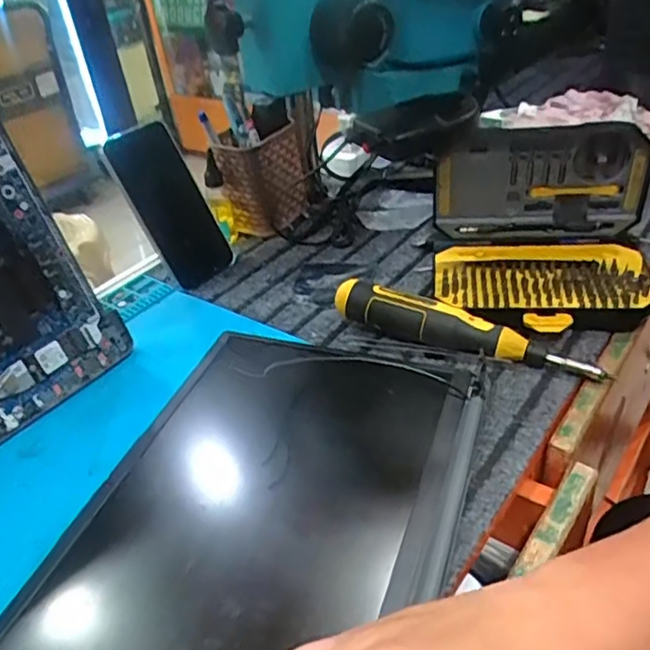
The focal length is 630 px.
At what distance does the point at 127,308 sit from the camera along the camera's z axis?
2.032ft

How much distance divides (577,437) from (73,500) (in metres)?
0.36

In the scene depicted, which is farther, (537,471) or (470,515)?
(537,471)

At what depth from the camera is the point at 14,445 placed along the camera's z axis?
0.49 meters

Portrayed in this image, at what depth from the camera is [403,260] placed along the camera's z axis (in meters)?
0.65

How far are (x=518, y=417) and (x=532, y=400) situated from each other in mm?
22

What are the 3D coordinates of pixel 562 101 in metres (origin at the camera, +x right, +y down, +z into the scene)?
(0.281, -0.265, 0.741)

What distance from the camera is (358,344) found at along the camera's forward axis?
541 mm

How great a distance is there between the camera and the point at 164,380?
533mm

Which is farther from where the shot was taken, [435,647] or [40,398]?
[40,398]

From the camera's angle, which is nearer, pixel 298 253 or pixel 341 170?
pixel 298 253

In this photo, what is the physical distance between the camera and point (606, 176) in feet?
1.85

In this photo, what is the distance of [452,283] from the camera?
562 mm

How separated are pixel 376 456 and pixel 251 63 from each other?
1.039 feet

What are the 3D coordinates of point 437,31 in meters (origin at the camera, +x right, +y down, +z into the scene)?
(0.096, -0.252, 0.538)

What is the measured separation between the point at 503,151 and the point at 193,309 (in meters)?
0.32

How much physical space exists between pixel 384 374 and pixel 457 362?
0.07m

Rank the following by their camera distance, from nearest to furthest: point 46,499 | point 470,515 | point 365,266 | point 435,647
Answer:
point 435,647
point 470,515
point 46,499
point 365,266

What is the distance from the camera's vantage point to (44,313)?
19.90 inches

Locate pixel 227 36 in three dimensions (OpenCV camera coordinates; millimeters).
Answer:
(-73, -216, 469)

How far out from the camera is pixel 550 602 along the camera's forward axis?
27.3 centimetres

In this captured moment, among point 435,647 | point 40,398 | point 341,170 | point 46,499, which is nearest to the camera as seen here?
point 435,647

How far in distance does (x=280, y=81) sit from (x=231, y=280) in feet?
0.73
